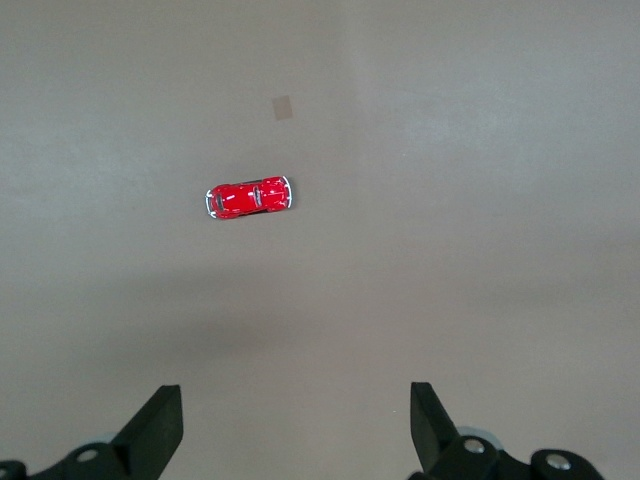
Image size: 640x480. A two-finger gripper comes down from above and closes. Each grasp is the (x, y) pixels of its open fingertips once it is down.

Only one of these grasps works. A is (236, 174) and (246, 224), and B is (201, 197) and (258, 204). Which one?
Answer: A

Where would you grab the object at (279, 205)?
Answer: [[245, 174], [253, 221]]

